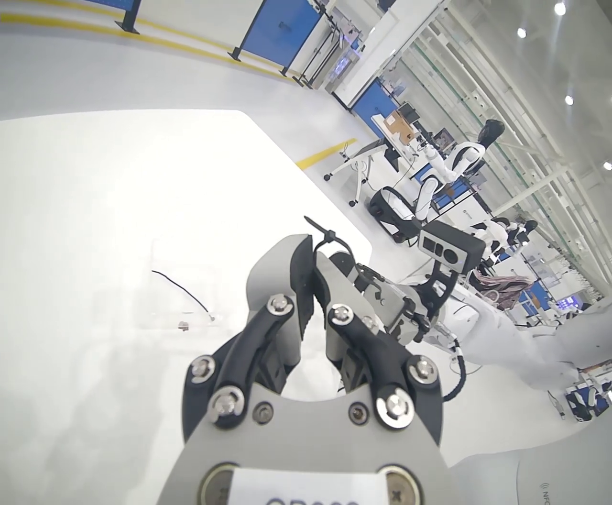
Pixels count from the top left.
real distance point <283, 123> to point <169, 33>	1.31 m
point <283, 123> distance to camera	2.65 m
point <504, 262> z distance from camera	3.54 m
sensor-to-point <304, 97> distance	3.72 m
point <517, 347> camera depth	0.32 m
